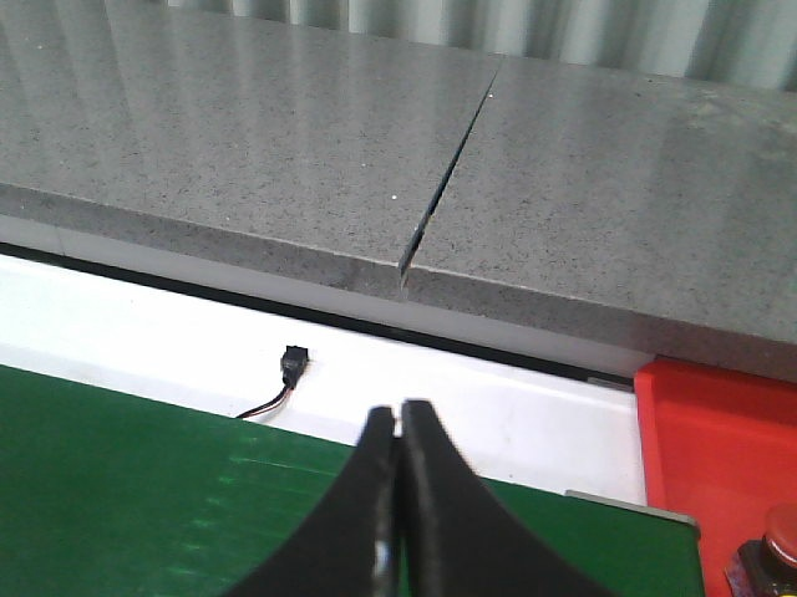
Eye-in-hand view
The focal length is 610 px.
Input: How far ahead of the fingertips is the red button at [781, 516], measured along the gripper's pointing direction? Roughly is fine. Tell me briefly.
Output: The red button at [781, 516]: 20 cm.
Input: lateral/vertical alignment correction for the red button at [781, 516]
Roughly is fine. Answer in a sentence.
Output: The move is 23 cm right and 19 cm down.
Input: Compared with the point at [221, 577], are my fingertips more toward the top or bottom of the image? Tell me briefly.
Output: The fingertips are nearer the top of the image than the point at [221, 577].
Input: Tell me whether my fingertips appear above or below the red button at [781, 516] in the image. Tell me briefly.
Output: In the image, the fingertips are above the red button at [781, 516].
